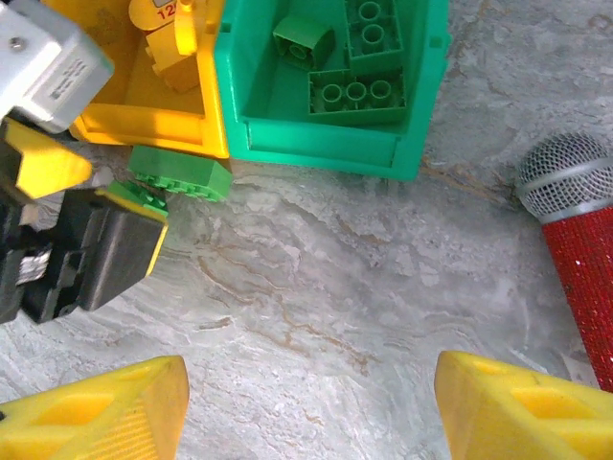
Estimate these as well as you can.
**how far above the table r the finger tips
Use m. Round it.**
0.16

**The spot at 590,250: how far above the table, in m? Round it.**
0.04

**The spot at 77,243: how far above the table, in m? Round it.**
0.11

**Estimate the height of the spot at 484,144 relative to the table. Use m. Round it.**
0.00

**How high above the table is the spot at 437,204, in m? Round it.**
0.00

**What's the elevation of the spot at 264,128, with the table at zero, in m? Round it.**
0.05

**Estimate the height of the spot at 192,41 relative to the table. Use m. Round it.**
0.05

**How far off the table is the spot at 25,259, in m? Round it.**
0.12

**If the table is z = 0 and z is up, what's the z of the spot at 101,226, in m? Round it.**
0.10

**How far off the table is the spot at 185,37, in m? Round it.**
0.05

